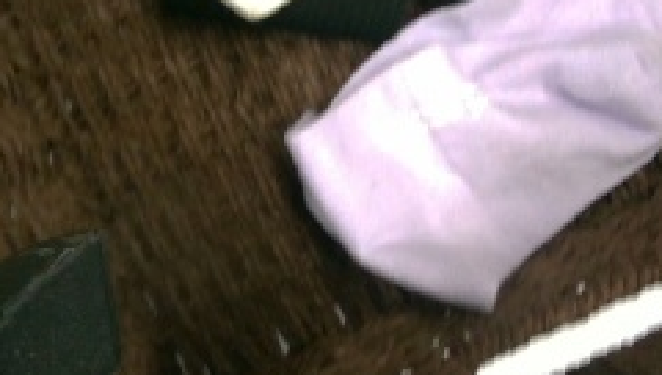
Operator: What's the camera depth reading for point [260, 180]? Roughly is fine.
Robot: 21 cm.
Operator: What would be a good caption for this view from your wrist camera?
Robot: A pale lilac piece of fabric lies on a brown, textured surface.
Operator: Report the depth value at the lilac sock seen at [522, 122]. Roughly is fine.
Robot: 20 cm.
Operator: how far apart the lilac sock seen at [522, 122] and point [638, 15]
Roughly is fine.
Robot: 6 cm.
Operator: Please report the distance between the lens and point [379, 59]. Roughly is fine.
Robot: 20 cm.
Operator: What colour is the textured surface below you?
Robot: Dark brown
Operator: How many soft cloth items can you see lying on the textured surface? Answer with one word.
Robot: One
